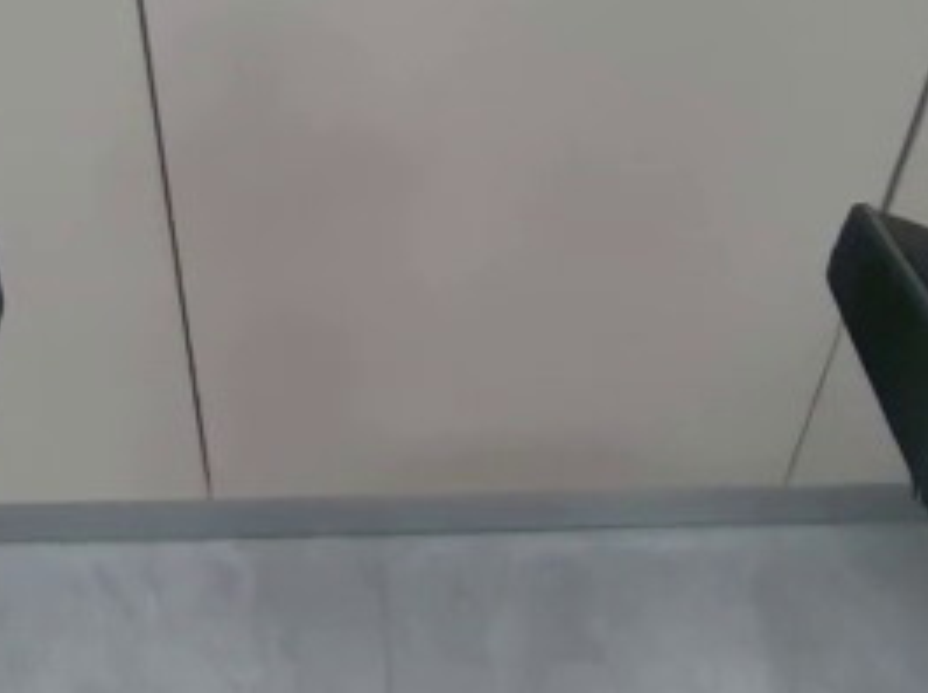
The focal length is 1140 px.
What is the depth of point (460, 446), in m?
0.743
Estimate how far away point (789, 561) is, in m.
0.852
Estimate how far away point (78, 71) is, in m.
0.559
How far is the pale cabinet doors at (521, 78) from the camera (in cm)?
57.7
